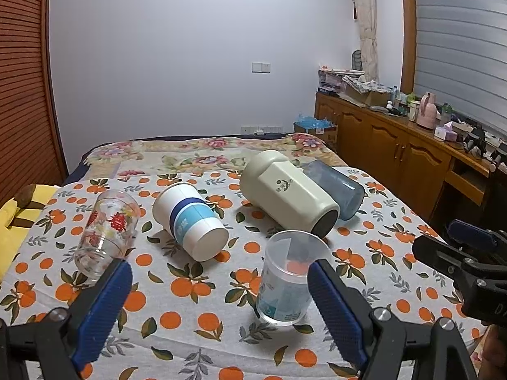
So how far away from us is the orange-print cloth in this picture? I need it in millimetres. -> The estimated depth of the orange-print cloth from the camera is 174 mm.
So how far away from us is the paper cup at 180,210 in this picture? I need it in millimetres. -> The estimated depth of the paper cup at 180,210 from the camera is 290 mm.
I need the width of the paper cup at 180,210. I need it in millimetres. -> To fit around the paper cup at 180,210, the fingers should spread 54 mm.
